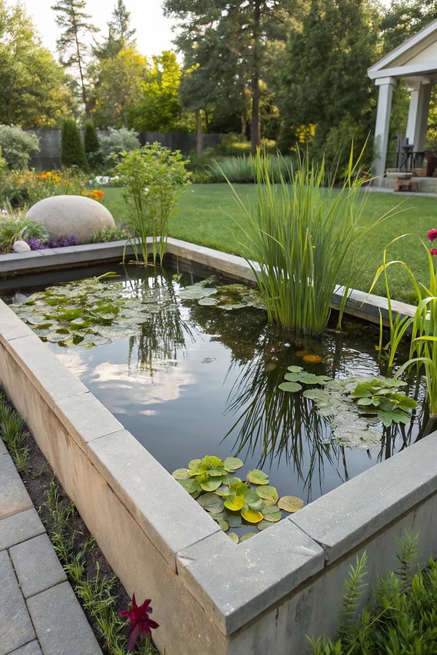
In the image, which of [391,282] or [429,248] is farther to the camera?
[429,248]

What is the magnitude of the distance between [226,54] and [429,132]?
10.4 metres

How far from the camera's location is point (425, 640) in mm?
1181

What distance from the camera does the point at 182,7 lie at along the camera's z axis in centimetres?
1831

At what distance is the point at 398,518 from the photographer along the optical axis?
1.41 m

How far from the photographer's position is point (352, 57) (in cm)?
1221

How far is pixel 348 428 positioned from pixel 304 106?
1320 cm

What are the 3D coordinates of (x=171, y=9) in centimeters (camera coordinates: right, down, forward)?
(-184, -1238, 1851)

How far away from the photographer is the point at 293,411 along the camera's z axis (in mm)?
2279

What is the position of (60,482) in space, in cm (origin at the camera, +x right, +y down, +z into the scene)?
(-68, 66, 206)

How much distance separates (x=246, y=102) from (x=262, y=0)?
3497 mm

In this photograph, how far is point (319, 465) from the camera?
6.34 feet

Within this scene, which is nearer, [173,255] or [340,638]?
[340,638]

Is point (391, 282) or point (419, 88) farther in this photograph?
point (419, 88)

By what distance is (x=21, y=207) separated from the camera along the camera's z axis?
26.5ft

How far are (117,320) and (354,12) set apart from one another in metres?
13.0

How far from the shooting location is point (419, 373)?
8.09 ft

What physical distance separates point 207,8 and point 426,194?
13.1 metres

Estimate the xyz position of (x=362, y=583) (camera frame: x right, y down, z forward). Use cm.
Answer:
(40, 70, 133)

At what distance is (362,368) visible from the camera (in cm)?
265

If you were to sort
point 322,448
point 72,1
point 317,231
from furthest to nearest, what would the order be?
1. point 72,1
2. point 317,231
3. point 322,448

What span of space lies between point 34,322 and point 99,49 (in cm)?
3700

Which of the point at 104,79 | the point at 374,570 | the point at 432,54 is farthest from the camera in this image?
the point at 104,79
